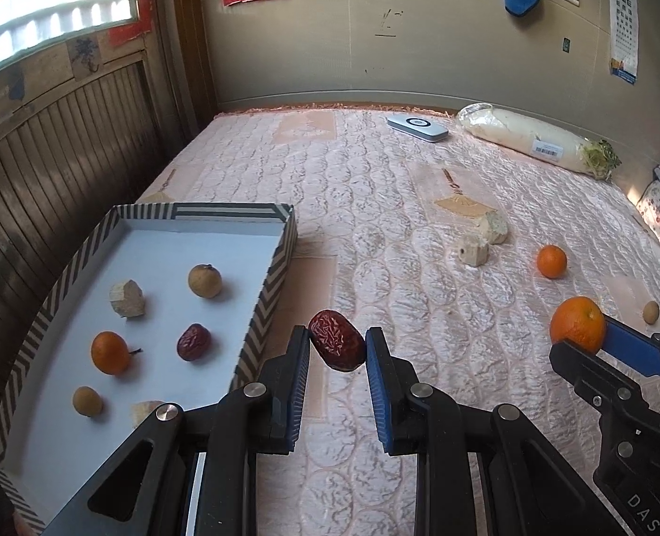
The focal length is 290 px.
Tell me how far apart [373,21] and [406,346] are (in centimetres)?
73.8

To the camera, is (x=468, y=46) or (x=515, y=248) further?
(x=468, y=46)

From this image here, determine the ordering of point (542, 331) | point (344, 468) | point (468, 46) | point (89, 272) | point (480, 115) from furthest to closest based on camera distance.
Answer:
point (468, 46) > point (480, 115) > point (89, 272) > point (542, 331) > point (344, 468)

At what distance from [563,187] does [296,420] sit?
0.482m

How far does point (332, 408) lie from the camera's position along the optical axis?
161 mm

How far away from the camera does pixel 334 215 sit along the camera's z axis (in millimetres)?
282

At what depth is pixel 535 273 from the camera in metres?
0.225

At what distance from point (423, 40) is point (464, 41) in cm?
11.7

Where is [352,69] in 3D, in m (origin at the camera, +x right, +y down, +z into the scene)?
(0.055, -0.511, 0.620)

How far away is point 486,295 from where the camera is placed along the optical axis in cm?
21.3

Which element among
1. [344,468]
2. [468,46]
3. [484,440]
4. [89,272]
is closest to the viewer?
[484,440]

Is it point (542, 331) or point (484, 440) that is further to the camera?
point (542, 331)

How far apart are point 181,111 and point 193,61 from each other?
138 millimetres

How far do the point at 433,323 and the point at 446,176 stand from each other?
22.1 centimetres

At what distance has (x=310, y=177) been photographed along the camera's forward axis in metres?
0.336

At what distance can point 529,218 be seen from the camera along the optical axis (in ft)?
0.912

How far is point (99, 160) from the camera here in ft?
1.163

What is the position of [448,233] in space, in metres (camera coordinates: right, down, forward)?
(0.114, -0.033, 0.262)

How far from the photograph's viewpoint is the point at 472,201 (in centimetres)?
30.1

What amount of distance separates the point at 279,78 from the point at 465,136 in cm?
50.5

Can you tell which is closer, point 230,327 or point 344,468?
point 344,468

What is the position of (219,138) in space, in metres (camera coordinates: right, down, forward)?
(-0.195, -0.227, 0.450)

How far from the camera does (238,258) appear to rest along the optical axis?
247 millimetres
